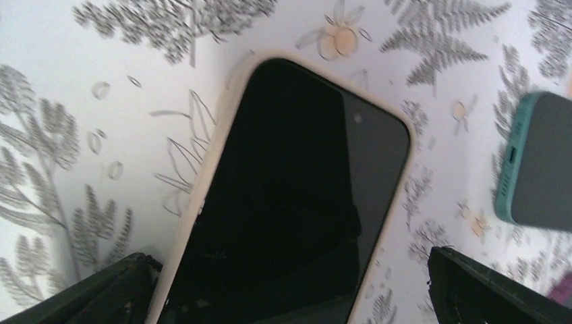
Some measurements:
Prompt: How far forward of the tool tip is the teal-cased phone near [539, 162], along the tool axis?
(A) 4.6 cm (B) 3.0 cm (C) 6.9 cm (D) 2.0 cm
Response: C

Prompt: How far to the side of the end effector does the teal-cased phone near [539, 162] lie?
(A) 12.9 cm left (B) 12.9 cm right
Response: B

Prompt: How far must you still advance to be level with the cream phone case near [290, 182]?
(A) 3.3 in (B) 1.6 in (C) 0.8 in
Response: C

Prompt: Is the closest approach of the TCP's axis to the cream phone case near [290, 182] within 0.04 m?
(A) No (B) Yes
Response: B

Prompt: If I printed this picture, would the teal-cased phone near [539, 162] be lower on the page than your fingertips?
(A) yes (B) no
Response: B

